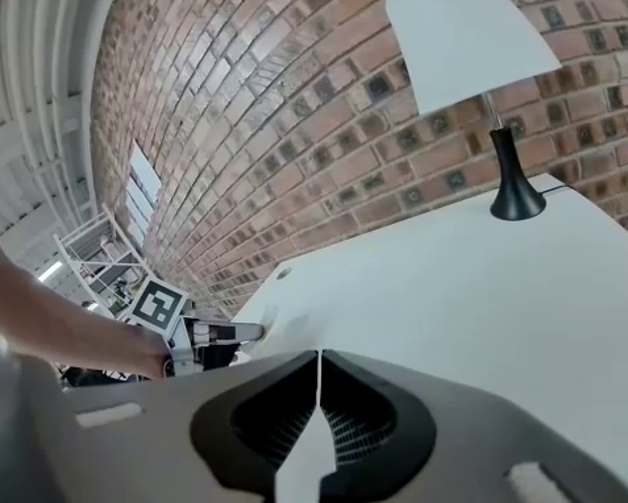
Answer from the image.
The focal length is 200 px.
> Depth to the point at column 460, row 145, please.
It's 12.4 in away.
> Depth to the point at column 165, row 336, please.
It's 8.0 in away.
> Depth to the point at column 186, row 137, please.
It's 23.6 in away.
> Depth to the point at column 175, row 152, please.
It's 26.1 in away.
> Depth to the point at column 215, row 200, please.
It's 28.4 in away.
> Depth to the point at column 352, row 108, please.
It's 14.4 in away.
